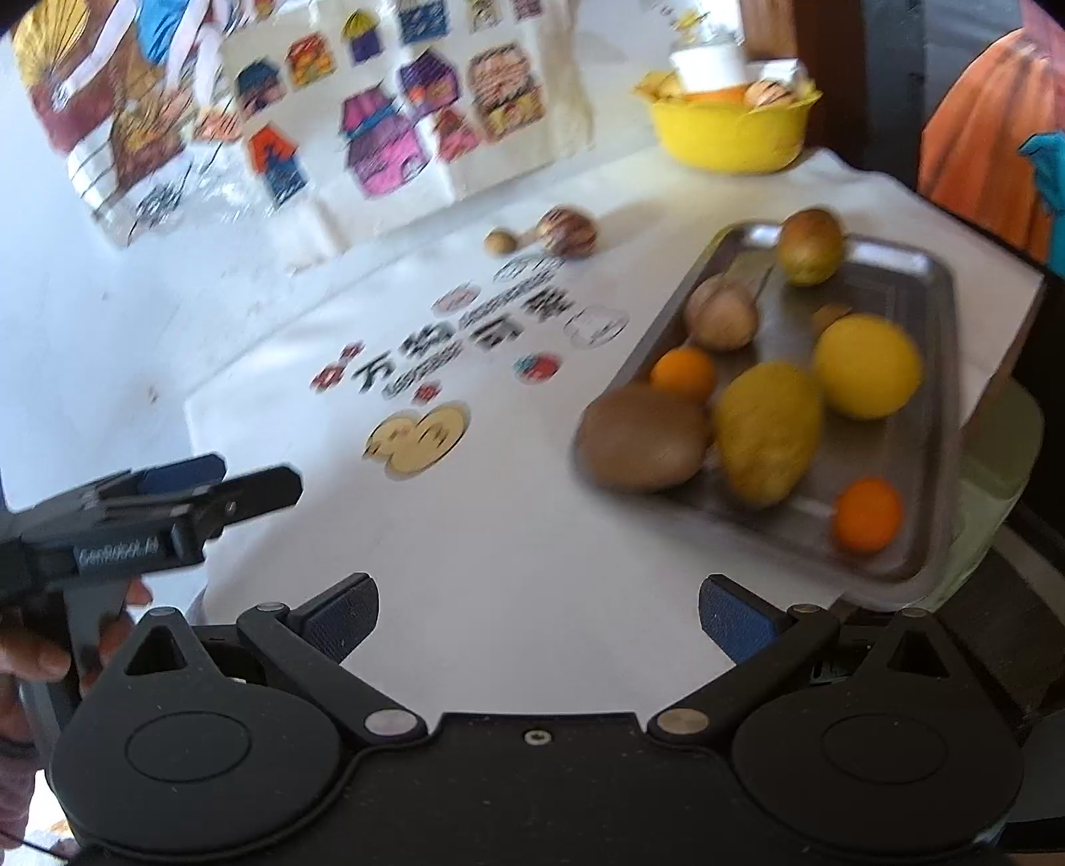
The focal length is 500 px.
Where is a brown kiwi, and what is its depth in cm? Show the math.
Pixel: (643, 437)
Opposite edges: (579, 424), (702, 458)
Span in the image = sqrt((702 - 579)^2 + (458 - 424)^2) = 128 px
True span ≈ 6.1 cm
Depth = focal length * true span / span in the image = 500 * 6.1 / 128 = 23.8 cm
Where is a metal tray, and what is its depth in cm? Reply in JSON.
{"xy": [932, 280], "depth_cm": 27.0}
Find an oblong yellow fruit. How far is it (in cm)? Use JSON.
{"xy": [766, 433], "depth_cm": 20.0}
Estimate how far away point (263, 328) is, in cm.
44.0
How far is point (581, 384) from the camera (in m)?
0.307
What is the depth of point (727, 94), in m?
0.378
